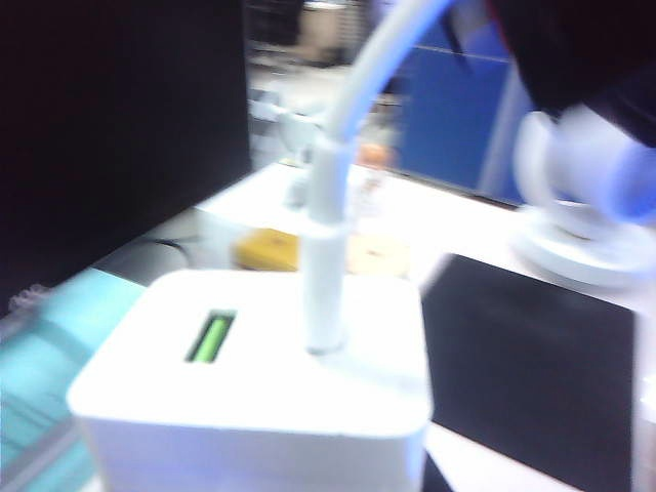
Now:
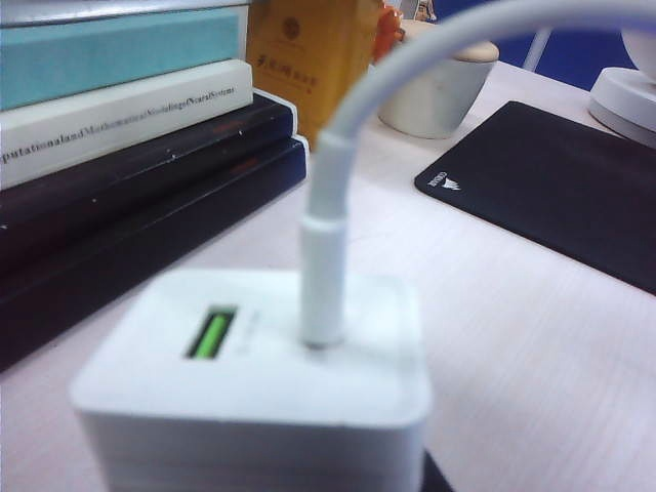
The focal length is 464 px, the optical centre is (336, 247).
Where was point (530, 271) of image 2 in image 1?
[439, 461]
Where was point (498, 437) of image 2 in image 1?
out of view
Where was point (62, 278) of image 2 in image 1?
out of view
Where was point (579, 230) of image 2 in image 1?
[480, 412]
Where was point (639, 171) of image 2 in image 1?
[542, 329]
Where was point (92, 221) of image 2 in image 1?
out of view
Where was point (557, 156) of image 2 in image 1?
[477, 327]
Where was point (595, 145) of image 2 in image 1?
[511, 303]
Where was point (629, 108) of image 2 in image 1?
[543, 258]
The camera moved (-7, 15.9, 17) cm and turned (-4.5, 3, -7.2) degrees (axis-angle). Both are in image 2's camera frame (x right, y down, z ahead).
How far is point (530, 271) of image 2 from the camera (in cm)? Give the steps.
Same point in image 1: (439, 461)
Lens distortion: small
Without the rotation = (439, 461) rotated by (4.5, -3, 7.2) degrees = (387, 426)
Shift in y = 426 - 271 = 155 px
Pixels from centre = 426 - 247 = 179 px
Depth = (focal length * move down - pixels from centre * move ahead) / shift = (464 * 15.9 - 179 * 17) / 155 = (7377.6 - 3043) / 155 = 4334.6 / 155 = 28.0 cm
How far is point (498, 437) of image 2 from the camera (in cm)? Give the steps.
Same point in image 1: out of view, so can't triangulate
Estimated depth ~ 18.6 cm
